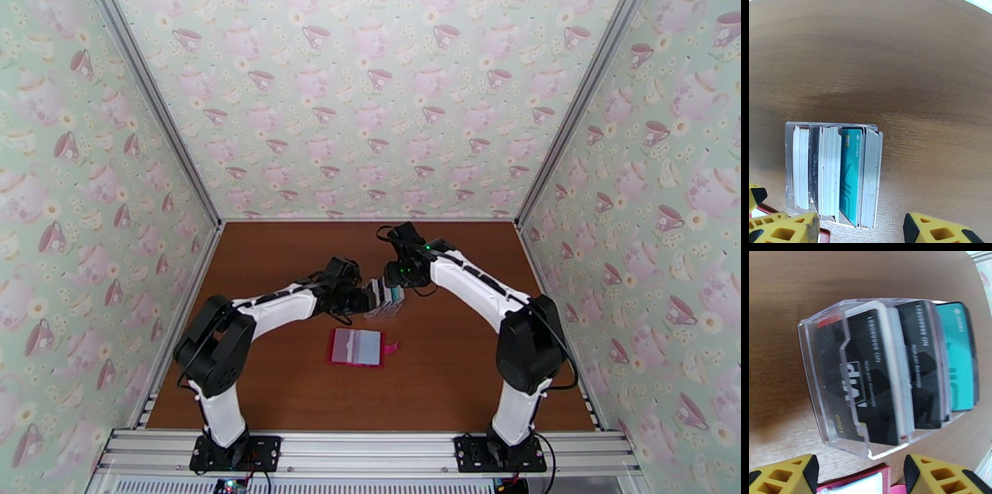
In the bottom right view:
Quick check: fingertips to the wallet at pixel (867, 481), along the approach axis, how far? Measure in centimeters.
2.6 centimeters
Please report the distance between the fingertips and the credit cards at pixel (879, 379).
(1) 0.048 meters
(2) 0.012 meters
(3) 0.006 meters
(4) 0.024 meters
1
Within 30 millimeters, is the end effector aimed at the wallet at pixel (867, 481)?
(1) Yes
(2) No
2
